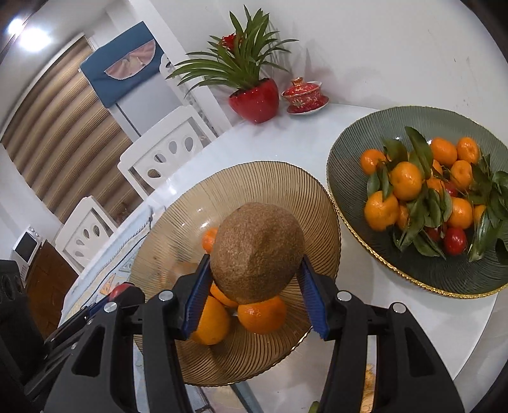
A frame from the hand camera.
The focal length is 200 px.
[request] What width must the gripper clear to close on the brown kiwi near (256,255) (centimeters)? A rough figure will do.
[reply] 5
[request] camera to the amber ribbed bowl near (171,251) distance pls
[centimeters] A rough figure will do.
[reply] 29
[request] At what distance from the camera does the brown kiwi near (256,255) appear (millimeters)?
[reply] 94
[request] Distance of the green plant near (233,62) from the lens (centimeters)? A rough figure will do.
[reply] 42
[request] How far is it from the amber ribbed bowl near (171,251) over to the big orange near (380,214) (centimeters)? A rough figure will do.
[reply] 29
